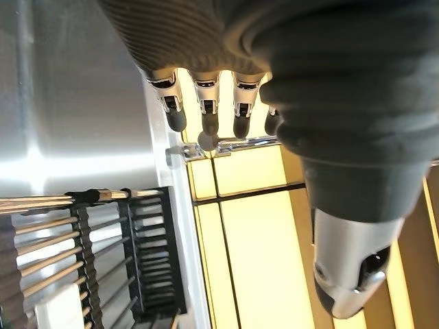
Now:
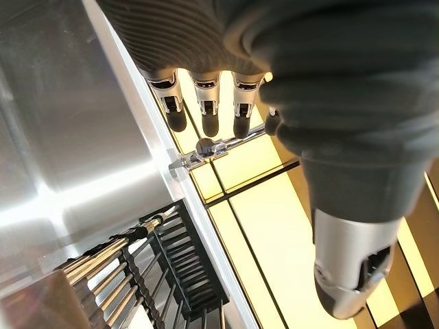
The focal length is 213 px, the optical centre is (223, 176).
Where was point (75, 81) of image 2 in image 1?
[97, 41]
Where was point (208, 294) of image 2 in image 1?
[167, 298]
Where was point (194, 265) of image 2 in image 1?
[161, 262]
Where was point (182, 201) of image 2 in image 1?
[167, 188]
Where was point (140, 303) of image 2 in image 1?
[78, 282]
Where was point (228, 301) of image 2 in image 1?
[185, 312]
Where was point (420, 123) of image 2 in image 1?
on the gripper
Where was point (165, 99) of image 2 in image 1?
on the gripper
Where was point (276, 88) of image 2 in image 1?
on the gripper
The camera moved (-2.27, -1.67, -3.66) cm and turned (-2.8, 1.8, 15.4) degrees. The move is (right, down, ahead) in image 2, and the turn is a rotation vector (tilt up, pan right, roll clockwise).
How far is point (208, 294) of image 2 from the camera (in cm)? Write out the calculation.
Match in image 1: (167, 298)
Lens distortion: small
Without the rotation = (167, 298) rotated by (2.8, -1.8, -15.4) degrees = (194, 296)
Shift in x = 194 - 208 = -14 px
Pixels from centre = 194 - 223 = -29 px
Depth = (focal length × move right - pixels from centre × move ahead) / shift = (213 × (-2.27) - (-29) × (-3.66)) / (-14) = (-483.51 - 106.14) / (-14) = -589.65 / (-14) = 42.1 cm
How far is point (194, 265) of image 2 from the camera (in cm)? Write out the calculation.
Match in image 1: (161, 262)
Lens distortion: small
Without the rotation = (161, 262) rotated by (2.8, -1.8, -15.4) degrees = (179, 265)
Shift in x = 179 - 194 = -15 px
Pixels from centre = 179 - 223 = -44 px
Depth = (focal length × move right - pixels from centre × move ahead) / shift = (213 × (-2.27) - (-44) × (-3.66)) / (-15) = (-483.51 - 161.04) / (-15) = -644.55 / (-15) = 43.0 cm
